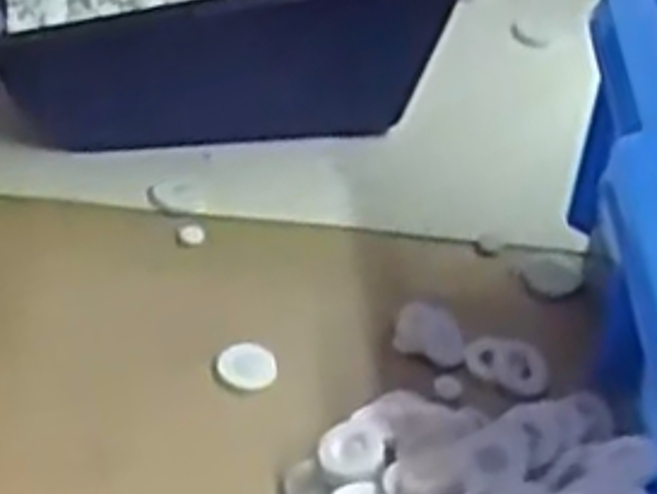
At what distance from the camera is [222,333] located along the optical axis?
1.320 feet

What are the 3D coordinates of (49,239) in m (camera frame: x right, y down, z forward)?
(-0.082, -0.002, 0.422)

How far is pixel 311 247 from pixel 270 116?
1.99 inches

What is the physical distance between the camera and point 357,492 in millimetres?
341

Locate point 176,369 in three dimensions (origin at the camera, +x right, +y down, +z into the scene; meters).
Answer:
(-0.041, 0.033, 0.391)

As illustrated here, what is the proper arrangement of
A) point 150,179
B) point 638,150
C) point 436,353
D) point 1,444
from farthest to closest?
point 150,179 > point 436,353 > point 1,444 > point 638,150

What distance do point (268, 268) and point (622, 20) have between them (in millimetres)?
125

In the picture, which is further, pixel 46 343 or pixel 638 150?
pixel 46 343

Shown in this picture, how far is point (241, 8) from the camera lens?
1.351 ft

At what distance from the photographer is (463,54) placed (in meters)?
0.52

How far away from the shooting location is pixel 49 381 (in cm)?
38.3

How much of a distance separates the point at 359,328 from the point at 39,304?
0.295 feet

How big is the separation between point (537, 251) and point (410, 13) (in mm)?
81

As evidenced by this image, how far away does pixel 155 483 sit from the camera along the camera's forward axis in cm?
36.5

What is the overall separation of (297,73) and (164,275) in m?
0.08

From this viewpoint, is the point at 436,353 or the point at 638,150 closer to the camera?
the point at 638,150

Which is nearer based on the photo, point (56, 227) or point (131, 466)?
point (131, 466)

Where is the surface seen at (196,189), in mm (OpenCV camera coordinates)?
(-41, -18, 446)

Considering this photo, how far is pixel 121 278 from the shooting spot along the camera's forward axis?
41.5 centimetres

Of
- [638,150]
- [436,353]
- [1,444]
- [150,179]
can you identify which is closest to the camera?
[638,150]

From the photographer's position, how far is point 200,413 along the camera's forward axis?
38.2cm

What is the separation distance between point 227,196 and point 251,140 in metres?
0.03

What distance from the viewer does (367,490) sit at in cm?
34.1
